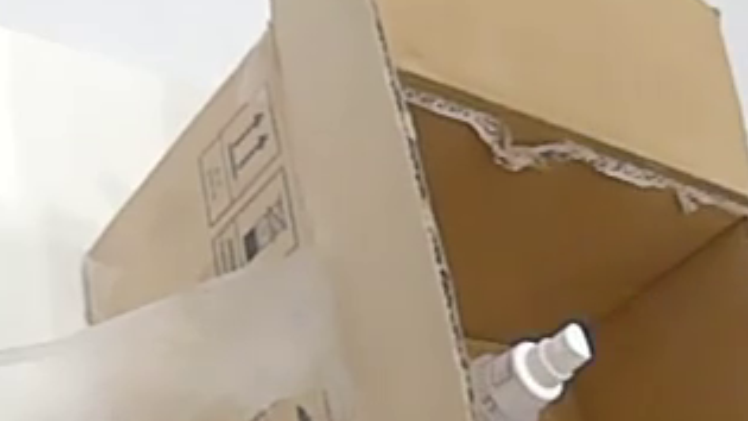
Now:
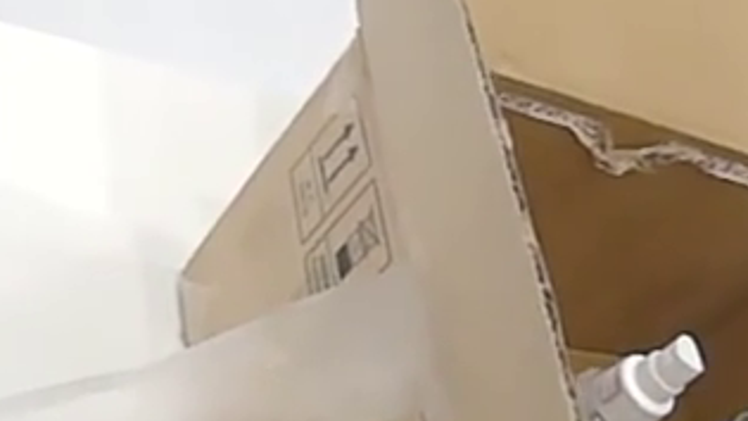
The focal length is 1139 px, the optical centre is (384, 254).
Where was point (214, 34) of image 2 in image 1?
[120, 19]
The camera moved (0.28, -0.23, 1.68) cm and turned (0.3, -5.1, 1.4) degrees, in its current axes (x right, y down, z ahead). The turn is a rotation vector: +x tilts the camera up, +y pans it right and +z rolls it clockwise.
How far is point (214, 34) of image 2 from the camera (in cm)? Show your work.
In image 1: (120, 19)
Lens distortion: small
With the camera's turn undone = (120, 19) rotated by (-0.3, 5.1, -1.4) degrees = (220, 34)
Parallax in x = 220 - 214 = 6 px, too small to triangulate
Estimated depth ≈ 160.4 cm
